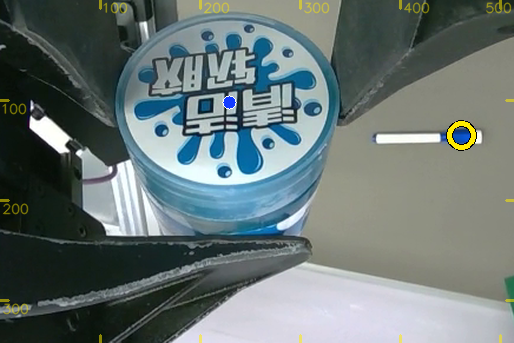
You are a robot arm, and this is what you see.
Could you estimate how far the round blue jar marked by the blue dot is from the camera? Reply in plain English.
The round blue jar marked by the blue dot sits 13.1 centimeters from the camera.
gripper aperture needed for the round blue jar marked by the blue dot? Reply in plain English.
The true width of the round blue jar marked by the blue dot is 6.1 centimeters.
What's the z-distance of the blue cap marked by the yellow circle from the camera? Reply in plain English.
Relative to the camera, the blue cap marked by the yellow circle sits at a depth of 48.9 centimeters.
